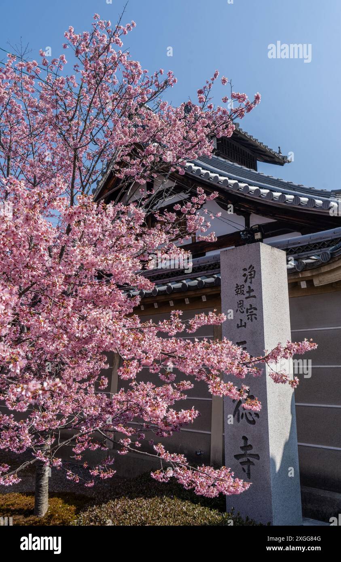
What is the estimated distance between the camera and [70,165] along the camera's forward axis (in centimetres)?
871

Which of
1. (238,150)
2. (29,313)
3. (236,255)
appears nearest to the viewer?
(29,313)

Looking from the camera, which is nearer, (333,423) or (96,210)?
(96,210)

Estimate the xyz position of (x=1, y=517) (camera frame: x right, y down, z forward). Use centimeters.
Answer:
(-281, 394, 617)

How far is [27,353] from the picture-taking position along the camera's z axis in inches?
201

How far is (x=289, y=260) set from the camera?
7.13 m

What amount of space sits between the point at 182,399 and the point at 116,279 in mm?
4537

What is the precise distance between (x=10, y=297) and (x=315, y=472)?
20.1 ft

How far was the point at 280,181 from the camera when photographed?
35.9 ft

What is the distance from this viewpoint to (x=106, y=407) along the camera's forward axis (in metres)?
6.09

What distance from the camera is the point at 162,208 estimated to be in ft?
37.3

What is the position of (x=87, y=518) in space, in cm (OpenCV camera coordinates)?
(-118, 337, 527)

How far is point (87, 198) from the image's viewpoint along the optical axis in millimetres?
4367

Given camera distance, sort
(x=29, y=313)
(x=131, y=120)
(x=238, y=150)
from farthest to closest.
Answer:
(x=238, y=150) → (x=131, y=120) → (x=29, y=313)

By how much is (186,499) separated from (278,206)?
237 inches

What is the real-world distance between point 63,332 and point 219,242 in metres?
6.48

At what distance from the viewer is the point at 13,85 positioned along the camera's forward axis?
8188 mm

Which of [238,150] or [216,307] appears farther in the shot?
[238,150]

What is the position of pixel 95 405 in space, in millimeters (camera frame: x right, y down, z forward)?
(-1231, 2046, 6109)

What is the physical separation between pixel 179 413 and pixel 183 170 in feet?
23.8

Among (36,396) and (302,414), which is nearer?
(36,396)

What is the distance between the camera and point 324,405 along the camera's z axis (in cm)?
662

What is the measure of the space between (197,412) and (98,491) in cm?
465
